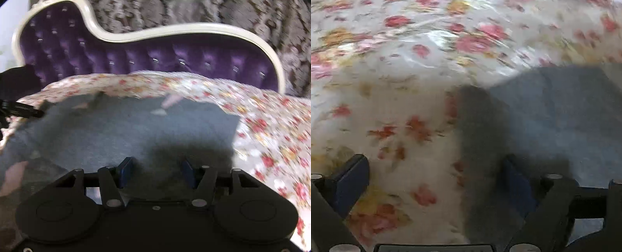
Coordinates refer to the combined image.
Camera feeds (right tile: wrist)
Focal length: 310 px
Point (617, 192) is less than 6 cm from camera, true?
no
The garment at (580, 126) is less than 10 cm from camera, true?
no
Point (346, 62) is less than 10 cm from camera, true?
no
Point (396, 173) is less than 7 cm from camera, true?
no
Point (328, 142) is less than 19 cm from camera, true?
yes
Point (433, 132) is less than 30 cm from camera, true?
yes
